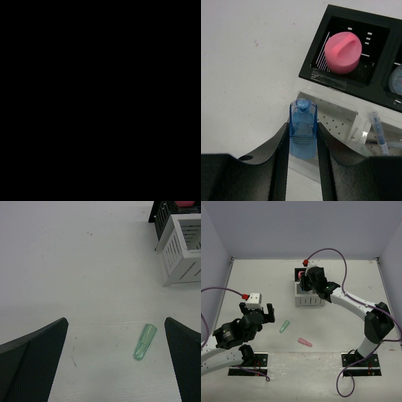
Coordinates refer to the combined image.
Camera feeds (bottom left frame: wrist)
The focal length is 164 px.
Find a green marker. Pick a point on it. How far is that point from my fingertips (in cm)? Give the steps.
Where the fingertips would meet: pixel (114, 329), depth ≈ 14.8 cm
Green marker: pixel (145, 341), depth ≈ 36.2 cm
Forward = object depth − fingertip depth = 36.2 − 14.8 = 21.4 cm
Right of the fingertips ≈ 5.8 cm
Down from the fingertips ≈ 6.1 cm
Distance = √(forward² + right² + down²) = √(21.4² + 5.8² + 6.1²) = 23.0 cm
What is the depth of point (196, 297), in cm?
41.9
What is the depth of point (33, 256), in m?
0.420
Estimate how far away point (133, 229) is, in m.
0.473
